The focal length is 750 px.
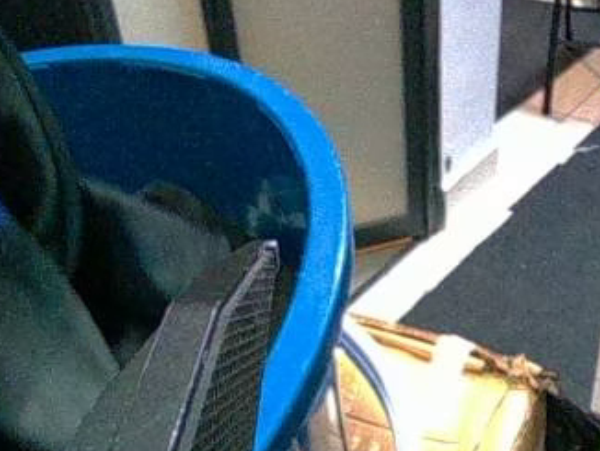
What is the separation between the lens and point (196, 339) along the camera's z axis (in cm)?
8.5

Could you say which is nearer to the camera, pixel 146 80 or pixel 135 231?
pixel 135 231

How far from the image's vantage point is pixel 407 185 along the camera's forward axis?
4.152 feet

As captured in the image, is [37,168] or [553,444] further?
[553,444]

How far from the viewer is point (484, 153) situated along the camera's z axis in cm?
134.4

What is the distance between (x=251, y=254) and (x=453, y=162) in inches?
47.59

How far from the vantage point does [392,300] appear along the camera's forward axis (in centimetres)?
118.7

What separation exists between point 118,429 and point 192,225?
26.3 centimetres

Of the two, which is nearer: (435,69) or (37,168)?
(37,168)

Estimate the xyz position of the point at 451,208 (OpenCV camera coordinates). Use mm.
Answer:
(274, -30, 1323)

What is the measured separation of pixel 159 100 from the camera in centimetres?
38.4

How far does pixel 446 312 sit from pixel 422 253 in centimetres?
14.1

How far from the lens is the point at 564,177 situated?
139.0 centimetres

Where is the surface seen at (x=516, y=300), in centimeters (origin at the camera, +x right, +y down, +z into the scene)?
(34.3, 12.0, 116.0)

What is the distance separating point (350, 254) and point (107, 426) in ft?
0.526

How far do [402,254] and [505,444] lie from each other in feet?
2.644

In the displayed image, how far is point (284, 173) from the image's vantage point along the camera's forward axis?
12.60 inches

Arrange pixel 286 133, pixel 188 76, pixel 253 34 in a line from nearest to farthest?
1. pixel 286 133
2. pixel 188 76
3. pixel 253 34

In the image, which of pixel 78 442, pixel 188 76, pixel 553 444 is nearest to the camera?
pixel 78 442

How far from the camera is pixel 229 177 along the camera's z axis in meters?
0.371

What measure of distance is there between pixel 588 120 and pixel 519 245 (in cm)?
45.4

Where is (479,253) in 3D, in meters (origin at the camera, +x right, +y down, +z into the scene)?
(0.306, 0.047, 1.247)

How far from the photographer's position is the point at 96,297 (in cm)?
31.8
